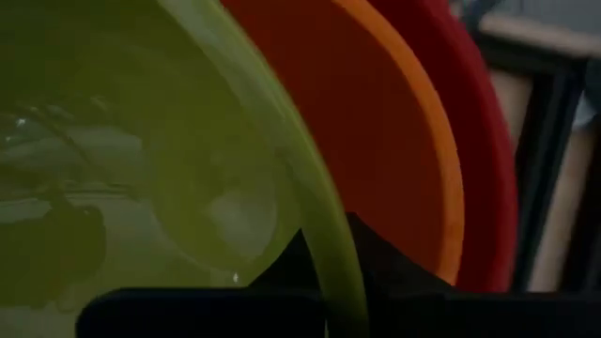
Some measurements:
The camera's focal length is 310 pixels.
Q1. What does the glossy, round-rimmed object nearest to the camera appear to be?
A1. A bowl or similar round dish

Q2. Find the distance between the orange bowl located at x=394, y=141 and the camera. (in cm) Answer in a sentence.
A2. The scene depth at the orange bowl located at x=394, y=141 is 14.0 cm.

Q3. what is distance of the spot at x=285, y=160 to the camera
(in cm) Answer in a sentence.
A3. The distance from the camera to the spot at x=285, y=160 comes out to 6.3 cm.

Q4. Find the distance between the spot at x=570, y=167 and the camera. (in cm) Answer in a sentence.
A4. From the look of it, the spot at x=570, y=167 is 21.5 cm from the camera.

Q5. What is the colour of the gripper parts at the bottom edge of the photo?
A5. The gripper parts are black.

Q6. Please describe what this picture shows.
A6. The picture is a dim close-up of round, bowl-like objects in yellow-green, orange and red, with dark gripper parts along the bottom edge and a blurred background at the right.

